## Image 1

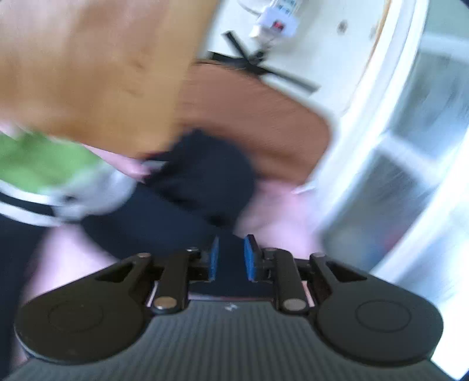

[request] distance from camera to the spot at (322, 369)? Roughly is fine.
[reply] Roughly 4 cm.
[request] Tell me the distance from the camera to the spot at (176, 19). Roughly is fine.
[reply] 21 cm or so.
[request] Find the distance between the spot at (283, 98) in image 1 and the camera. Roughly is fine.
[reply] I'd say 37 cm.
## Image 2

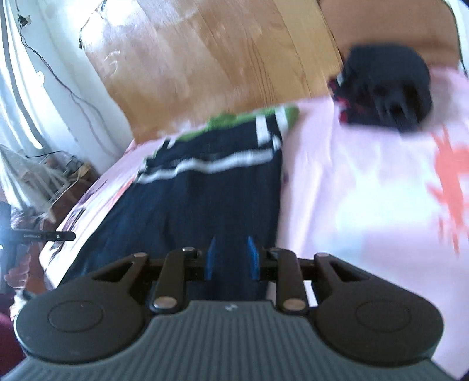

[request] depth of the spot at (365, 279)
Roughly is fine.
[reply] 7 cm.
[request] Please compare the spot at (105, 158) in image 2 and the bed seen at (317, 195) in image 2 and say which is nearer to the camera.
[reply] the bed seen at (317, 195) in image 2
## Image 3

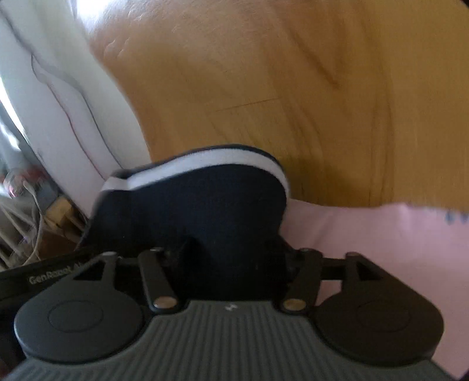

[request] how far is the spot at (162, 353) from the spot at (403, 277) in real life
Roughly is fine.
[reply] Roughly 12 cm.
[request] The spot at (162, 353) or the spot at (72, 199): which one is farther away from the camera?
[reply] The spot at (72, 199) sits farther back.
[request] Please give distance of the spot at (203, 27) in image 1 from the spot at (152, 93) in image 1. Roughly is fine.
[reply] Looks like 11 cm.
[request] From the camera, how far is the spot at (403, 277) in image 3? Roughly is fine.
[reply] That's 9 cm.
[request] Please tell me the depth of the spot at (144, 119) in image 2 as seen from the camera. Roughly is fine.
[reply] 60 cm from the camera.
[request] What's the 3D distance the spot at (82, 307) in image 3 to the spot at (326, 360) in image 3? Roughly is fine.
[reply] My estimate is 7 cm.
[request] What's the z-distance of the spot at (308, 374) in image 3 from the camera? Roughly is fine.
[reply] 4 cm.
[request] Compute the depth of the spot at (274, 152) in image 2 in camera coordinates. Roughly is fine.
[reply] It's 30 cm away.
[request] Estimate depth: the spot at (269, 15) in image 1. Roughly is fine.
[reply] It's 22 cm away.
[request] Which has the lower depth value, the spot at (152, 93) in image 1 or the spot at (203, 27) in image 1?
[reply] Looks like the spot at (203, 27) in image 1.
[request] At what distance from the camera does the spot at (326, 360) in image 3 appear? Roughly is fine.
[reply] The camera is 4 cm from the spot at (326, 360) in image 3.
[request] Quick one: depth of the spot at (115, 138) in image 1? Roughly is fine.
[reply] The camera is 29 cm from the spot at (115, 138) in image 1.
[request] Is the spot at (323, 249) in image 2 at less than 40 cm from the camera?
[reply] yep
